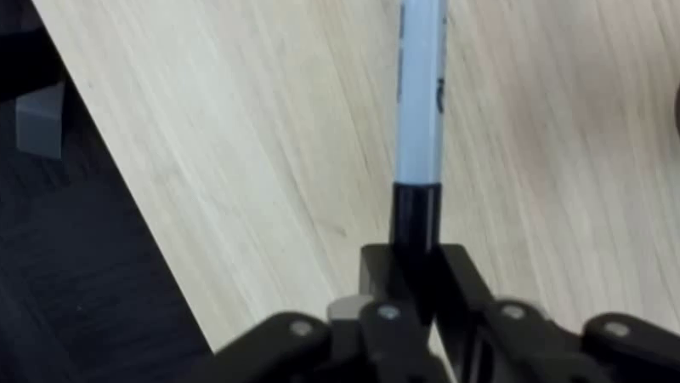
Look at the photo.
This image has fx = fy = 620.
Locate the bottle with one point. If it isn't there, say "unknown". unknown
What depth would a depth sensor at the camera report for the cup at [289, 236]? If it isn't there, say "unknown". unknown
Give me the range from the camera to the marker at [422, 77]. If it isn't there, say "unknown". Somewhere near 16.2 cm.
